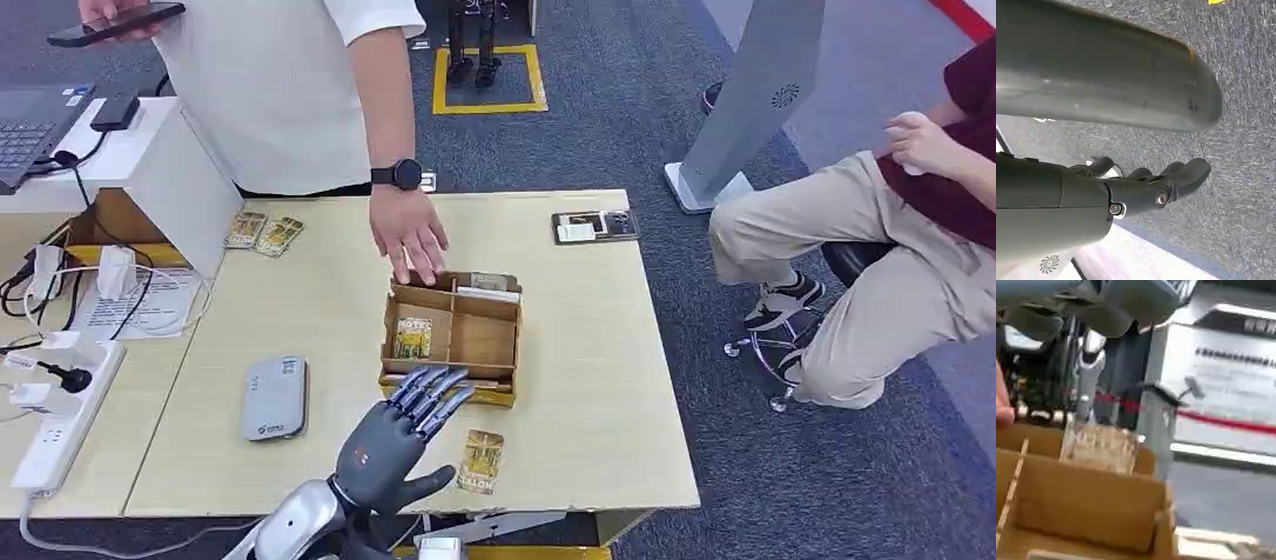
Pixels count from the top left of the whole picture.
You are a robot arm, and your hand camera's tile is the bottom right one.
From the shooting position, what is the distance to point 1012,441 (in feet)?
1.171

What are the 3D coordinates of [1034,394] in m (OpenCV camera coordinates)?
(-0.444, -0.111, 2.120)

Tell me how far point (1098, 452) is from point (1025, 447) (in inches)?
2.05

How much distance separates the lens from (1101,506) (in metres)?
0.331

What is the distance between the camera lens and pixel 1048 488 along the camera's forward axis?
0.327 m

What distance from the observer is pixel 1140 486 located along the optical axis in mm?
329

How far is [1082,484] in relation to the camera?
32.8cm

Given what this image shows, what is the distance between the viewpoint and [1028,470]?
324 millimetres

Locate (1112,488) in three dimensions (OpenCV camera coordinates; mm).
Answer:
(-16, 46, 329)

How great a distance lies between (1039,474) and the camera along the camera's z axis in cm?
32.5

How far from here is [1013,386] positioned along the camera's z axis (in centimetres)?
213.2

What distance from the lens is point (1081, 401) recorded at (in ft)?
6.791

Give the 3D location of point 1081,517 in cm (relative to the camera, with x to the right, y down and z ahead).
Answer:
(-3.7, 6.6, 33.1)
